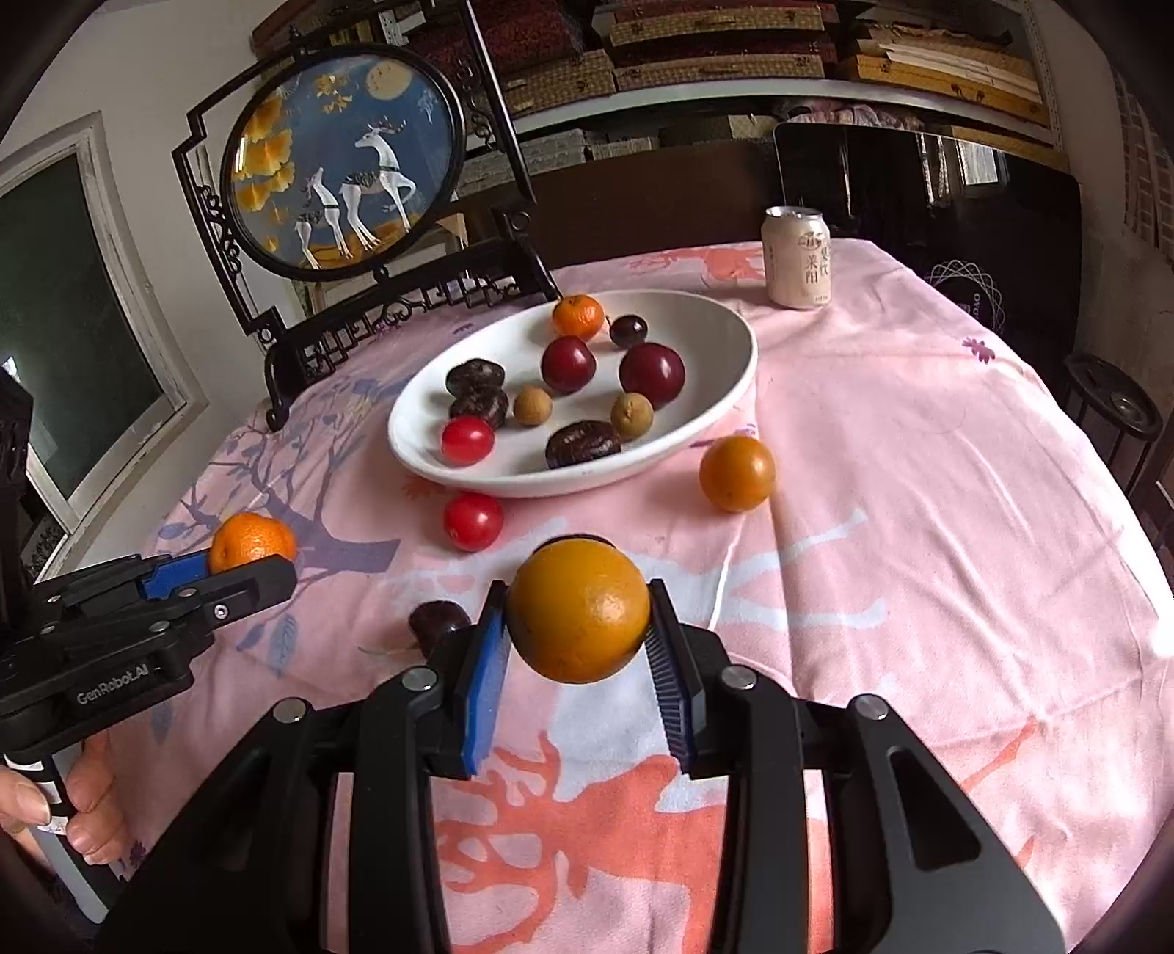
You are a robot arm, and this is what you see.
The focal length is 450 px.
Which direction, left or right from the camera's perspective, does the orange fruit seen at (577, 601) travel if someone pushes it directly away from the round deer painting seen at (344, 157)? Right
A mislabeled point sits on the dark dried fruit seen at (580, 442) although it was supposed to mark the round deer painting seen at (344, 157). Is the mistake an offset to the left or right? Right
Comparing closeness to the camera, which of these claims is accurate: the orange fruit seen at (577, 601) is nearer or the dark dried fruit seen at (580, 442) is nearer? The orange fruit is nearer
